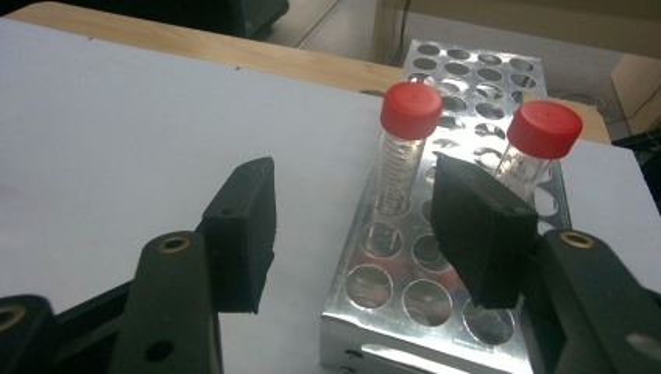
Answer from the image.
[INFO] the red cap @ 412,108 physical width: 19 mm.
